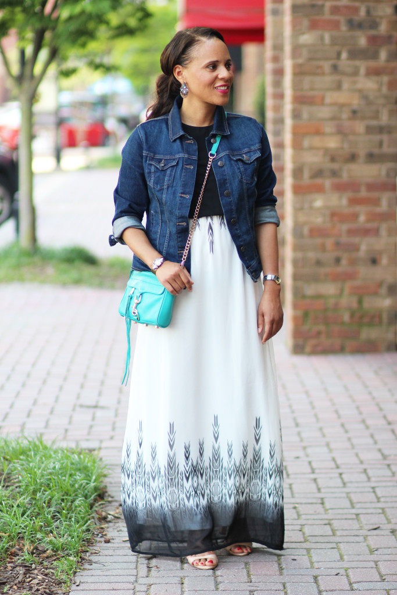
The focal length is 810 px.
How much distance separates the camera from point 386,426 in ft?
15.9

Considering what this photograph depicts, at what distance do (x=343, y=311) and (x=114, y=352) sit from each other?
184 centimetres

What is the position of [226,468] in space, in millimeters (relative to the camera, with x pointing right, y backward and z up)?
(108, -3070, -648)

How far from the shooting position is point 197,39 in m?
2.88

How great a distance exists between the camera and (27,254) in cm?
1000

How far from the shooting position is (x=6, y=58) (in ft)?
32.0

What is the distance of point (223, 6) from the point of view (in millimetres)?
10164

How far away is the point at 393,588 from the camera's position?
303 centimetres

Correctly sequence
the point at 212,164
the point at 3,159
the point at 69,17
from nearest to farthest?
the point at 212,164, the point at 69,17, the point at 3,159

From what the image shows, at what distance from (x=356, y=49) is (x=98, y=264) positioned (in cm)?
514

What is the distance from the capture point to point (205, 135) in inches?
118

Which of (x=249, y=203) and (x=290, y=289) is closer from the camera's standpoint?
(x=249, y=203)

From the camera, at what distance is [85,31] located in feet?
30.1

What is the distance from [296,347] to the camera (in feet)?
20.8

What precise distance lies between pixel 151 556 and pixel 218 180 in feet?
5.06

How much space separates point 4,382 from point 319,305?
7.97ft

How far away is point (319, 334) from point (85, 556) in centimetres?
342

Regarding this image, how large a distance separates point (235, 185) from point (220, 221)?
14 centimetres

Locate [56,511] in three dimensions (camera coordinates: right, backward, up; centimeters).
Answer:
(-63, -359, -95)

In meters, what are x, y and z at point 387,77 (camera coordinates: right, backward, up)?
(1.40, -6.02, 1.63)

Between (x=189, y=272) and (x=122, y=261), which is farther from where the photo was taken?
(x=122, y=261)

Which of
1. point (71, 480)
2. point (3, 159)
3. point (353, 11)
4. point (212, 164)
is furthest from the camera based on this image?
point (3, 159)

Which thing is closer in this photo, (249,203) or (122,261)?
(249,203)
